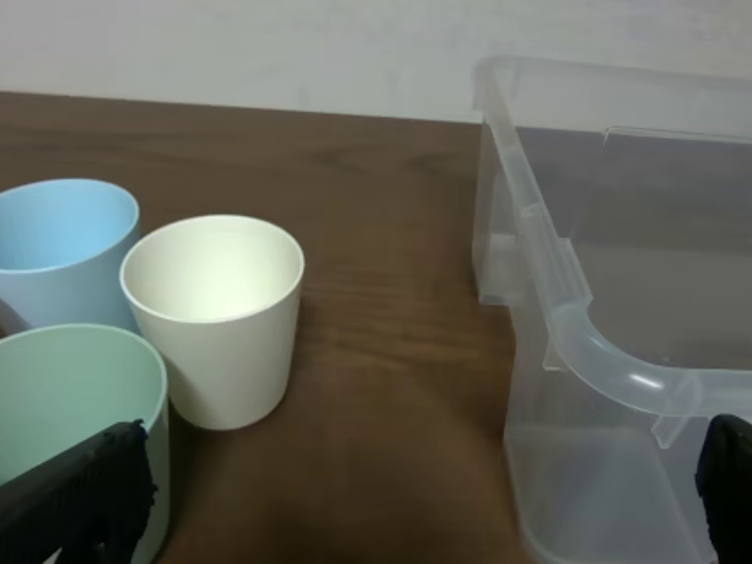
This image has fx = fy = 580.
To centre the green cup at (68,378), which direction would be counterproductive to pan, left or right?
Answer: right
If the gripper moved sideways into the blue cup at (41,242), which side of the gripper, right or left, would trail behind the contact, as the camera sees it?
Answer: right
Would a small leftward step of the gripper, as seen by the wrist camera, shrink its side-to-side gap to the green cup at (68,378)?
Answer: yes
